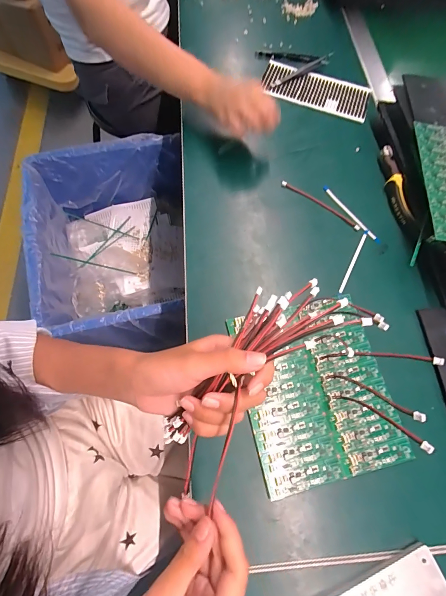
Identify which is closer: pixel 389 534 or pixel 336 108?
pixel 389 534

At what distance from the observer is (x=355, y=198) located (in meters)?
0.466

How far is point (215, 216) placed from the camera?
1.443 ft

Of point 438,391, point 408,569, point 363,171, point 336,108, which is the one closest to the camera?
point 408,569

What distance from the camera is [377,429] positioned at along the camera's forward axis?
0.341m

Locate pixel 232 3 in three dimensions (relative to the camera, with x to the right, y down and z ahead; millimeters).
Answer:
(20, -604, 623)

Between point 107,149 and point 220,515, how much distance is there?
675mm

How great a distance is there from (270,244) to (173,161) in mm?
413

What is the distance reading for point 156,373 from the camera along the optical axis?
0.227 meters

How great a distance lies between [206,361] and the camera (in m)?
0.219

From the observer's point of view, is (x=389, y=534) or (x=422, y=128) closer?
(x=389, y=534)

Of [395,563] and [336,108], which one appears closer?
[395,563]

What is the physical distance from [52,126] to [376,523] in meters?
1.612

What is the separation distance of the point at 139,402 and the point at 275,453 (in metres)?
0.170

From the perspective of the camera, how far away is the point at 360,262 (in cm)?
42.1

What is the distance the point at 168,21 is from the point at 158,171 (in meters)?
0.343

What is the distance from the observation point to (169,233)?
77.2 cm

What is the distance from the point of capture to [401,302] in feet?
1.330

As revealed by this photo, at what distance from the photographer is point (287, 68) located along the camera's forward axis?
54.1 centimetres

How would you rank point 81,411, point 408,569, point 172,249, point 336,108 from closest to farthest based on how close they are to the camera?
point 408,569 < point 81,411 < point 336,108 < point 172,249

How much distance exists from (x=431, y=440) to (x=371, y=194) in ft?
1.125

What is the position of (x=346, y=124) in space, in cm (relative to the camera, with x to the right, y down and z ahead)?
(20.7, -29.0, 50.9)

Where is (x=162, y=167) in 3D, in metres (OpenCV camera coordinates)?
(-0.144, -0.310, 0.721)
